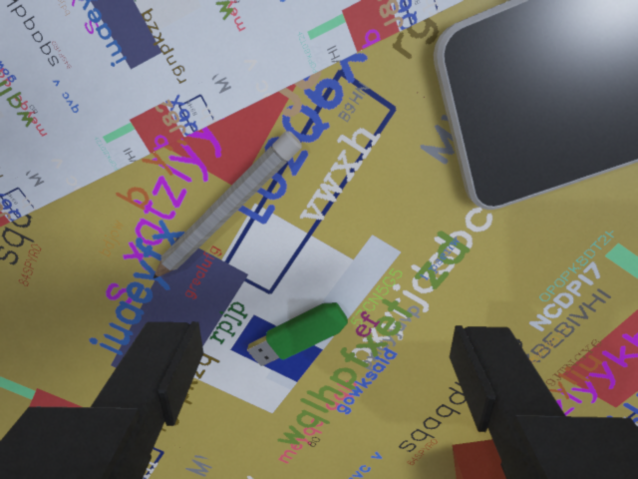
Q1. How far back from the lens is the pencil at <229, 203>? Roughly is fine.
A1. 16 cm

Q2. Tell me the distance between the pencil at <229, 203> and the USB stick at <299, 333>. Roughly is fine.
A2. 7 cm

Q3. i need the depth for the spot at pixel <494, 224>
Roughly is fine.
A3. 17 cm

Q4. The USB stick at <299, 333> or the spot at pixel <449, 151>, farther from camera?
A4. The USB stick at <299, 333>

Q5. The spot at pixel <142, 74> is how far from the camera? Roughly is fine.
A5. 14 cm

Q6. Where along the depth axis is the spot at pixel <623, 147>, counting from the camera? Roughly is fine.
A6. 14 cm

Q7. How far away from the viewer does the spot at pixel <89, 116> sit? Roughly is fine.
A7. 15 cm

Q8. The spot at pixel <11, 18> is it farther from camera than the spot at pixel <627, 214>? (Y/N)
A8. N

